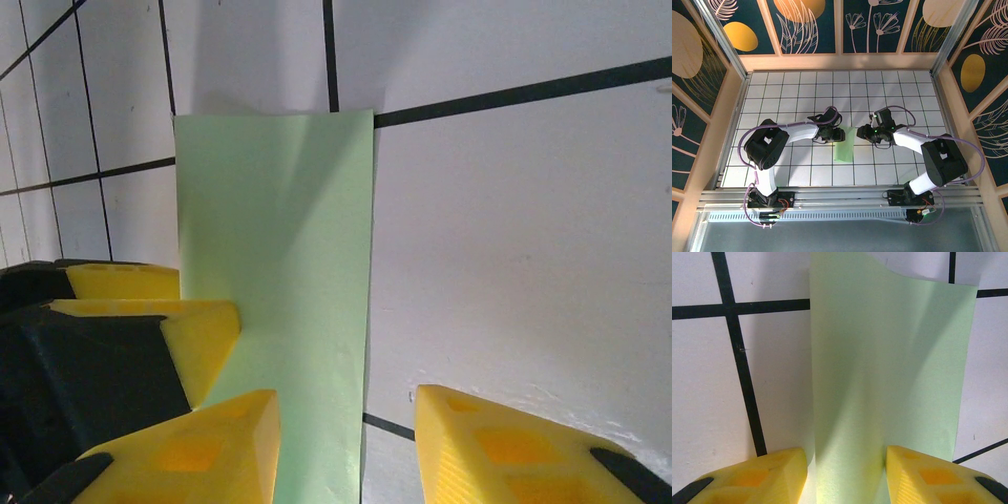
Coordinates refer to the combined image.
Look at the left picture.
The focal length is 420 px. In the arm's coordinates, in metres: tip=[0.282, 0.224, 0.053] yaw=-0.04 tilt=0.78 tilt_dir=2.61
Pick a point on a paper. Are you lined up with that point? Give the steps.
Paper: pixel (284, 242)
Where the gripper would land, going straight down: (436, 355)
Error right in the image ≈ -0.063 m
Error up in the image ≈ 0.032 m
Image right, in the arm's axes = (cos(yaw), sin(yaw)) = (cos(-0.04), sin(-0.04)) = (0.999, -0.040)
Image up, in the arm's axes = (-sin(yaw), cos(yaw)) = (0.040, 0.999)
Move = error right × image right + error up × image up = -0.063 × (0.999, -0.040) + 0.032 × (0.040, 0.999) = (-0.062, 0.034) m
Goal = tip + move = (0.282, 0.224) + (-0.062, 0.034) = (0.220, 0.258) m
Distance to move = √((-0.062)² + 0.034²) = 0.071 m
Lined up (within 0.02 m)? 0.071 ≥ 0.02, so no
